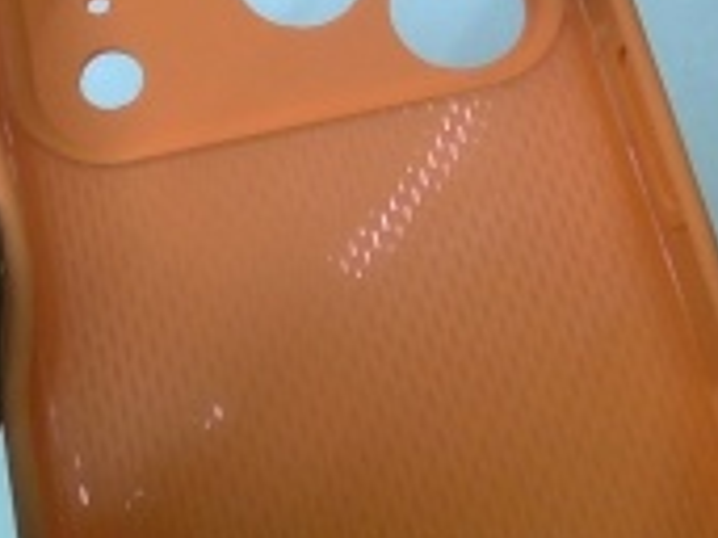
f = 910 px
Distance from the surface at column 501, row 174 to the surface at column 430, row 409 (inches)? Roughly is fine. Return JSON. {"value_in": 1}
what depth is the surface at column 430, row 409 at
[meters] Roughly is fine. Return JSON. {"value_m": 0.09}
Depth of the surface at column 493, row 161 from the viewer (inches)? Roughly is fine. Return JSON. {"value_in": 4}
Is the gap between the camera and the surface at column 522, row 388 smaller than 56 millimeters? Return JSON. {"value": false}
